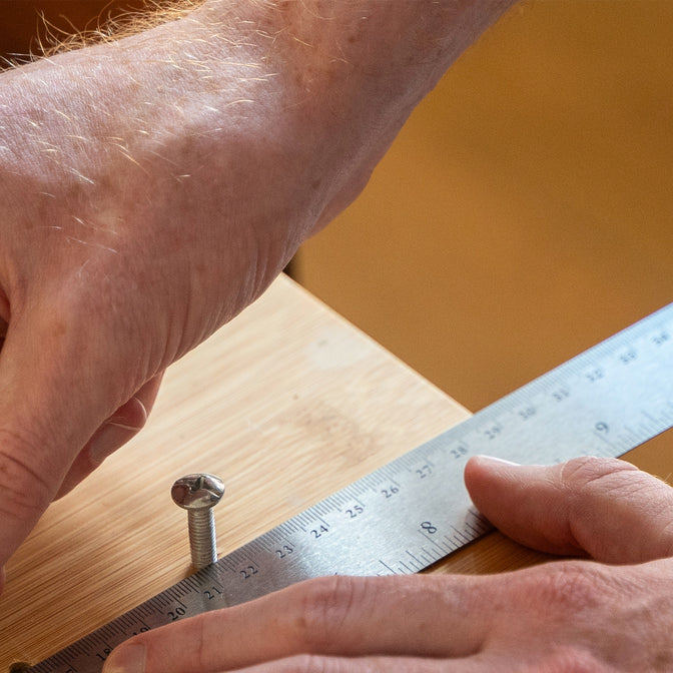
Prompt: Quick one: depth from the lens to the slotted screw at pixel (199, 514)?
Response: Somewhere near 0.463 m.

